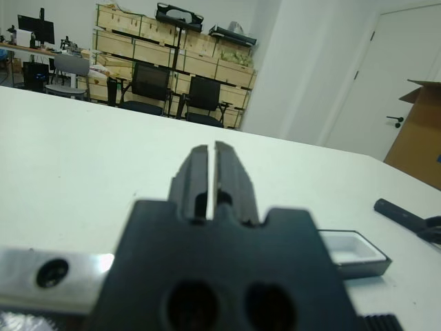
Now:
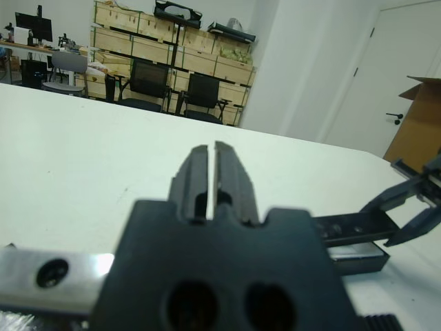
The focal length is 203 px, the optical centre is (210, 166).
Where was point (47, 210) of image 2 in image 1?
[58, 215]
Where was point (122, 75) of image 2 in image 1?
[124, 78]
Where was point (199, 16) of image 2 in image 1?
[200, 19]
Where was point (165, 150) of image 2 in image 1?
[170, 155]
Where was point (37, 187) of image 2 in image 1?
[47, 192]
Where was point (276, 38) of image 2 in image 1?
[277, 41]
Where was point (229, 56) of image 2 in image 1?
[230, 60]
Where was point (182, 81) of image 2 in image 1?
[183, 83]
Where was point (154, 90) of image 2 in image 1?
[155, 93]
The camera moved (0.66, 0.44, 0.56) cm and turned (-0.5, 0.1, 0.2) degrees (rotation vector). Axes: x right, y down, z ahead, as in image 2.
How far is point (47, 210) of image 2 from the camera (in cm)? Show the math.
Match in image 1: (58, 215)
Lens distortion: small
Without the rotation = (58, 215) rotated by (0.5, -0.1, -0.2) degrees = (58, 214)
Shift in x = 58 - 47 = 11 px
Pixels from centre = 58 - 210 = -152 px
Depth = (focal length * move right - pixels from centre * move ahead) / shift = (203 * 0.66 - (-152) * 0.56) / 11 = (133.98 - (-85.12)) / 11 = 219.1 / 11 = 19.9 cm
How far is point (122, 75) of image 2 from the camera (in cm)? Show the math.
Match in image 1: (124, 78)
Lens distortion: small
Without the rotation = (124, 78) rotated by (0.5, -0.1, -0.2) degrees = (123, 76)
Shift in x = 123 - 122 = 1 px, too small to triangulate
Depth by eye ~ 223.6 cm
